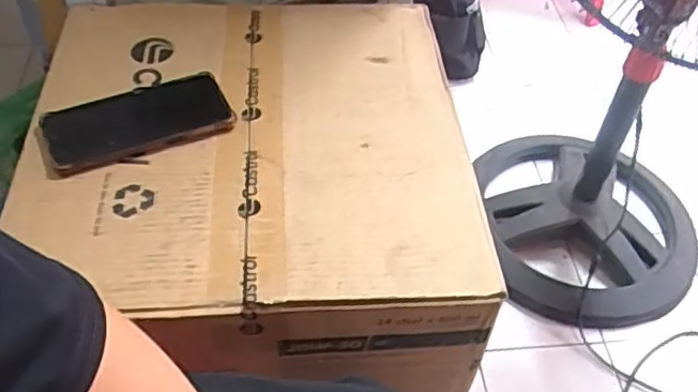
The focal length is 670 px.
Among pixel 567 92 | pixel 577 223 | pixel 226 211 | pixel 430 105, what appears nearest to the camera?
pixel 226 211

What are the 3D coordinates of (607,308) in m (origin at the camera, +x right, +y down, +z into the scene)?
(0.410, 0.179, 1.066)

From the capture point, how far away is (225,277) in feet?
1.71

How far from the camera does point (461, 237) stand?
0.55 m

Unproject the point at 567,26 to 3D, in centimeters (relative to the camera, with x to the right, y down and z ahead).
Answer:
(53.2, -41.2, 163.3)

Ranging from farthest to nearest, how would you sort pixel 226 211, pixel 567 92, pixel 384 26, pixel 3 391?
pixel 567 92
pixel 384 26
pixel 226 211
pixel 3 391

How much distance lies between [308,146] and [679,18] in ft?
1.82

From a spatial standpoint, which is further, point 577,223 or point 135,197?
point 577,223

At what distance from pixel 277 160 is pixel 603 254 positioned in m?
0.68

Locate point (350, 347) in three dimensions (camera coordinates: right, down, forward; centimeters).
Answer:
(0.1, 12.5, 55.4)

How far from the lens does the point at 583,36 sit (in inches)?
63.16

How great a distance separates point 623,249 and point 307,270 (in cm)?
72.8

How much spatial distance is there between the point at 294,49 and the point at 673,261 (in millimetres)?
752

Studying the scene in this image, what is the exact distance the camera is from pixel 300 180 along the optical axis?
1.942 ft

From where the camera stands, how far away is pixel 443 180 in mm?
596

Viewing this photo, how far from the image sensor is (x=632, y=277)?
107.1cm

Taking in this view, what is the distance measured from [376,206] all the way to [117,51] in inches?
13.32

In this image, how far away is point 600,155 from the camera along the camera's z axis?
108.6 cm

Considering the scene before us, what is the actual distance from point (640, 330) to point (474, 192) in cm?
63.5

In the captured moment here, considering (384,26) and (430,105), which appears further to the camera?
(384,26)

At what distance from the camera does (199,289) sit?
0.52 meters

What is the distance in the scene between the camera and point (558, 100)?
1470 mm
